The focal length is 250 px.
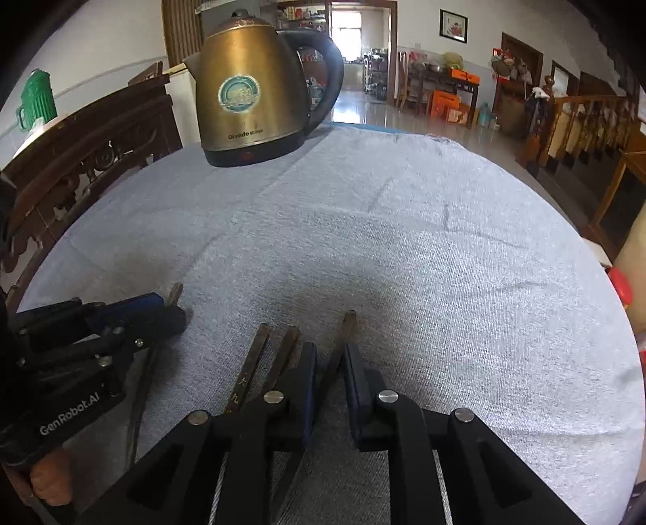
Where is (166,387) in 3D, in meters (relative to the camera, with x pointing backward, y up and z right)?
(-0.112, -0.059, -0.093)

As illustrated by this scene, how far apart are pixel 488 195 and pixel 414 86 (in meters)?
4.003

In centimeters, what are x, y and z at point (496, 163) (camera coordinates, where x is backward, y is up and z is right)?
(-183.0, 120.8, 168.4)

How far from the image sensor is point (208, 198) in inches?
9.11

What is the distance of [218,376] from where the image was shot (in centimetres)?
11.9

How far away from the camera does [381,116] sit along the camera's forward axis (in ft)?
8.393

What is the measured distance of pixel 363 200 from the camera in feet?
0.702

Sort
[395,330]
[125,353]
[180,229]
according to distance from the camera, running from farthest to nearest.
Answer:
1. [180,229]
2. [395,330]
3. [125,353]

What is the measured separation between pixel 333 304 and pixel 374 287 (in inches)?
1.13

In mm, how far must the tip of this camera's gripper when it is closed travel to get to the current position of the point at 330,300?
33

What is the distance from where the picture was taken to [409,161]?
272mm

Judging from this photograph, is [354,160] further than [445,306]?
Yes

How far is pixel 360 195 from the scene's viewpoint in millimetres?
219

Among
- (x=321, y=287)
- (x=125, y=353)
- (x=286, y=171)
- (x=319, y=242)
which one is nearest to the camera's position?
(x=125, y=353)

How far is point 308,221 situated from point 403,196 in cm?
9.6

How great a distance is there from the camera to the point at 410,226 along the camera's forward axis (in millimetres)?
190

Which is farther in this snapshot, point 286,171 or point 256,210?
point 286,171

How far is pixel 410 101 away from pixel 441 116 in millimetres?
587

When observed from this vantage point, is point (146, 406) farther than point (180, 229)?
No

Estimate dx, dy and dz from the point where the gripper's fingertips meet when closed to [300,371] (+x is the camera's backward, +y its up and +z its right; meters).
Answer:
(0.034, 0.002, -0.012)

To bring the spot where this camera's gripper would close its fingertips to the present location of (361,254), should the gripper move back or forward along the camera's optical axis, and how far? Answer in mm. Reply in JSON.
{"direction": "forward", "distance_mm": 42}

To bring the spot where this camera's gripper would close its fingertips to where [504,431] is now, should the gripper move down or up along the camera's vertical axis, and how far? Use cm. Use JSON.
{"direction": "down", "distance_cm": 4.3}

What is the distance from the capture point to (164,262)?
0.573ft

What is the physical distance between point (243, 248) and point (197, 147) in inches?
13.49

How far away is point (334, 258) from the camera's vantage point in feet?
0.557

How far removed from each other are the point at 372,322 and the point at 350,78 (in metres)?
4.810

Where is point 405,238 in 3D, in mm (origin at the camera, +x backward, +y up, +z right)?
(-181, 36, 60)
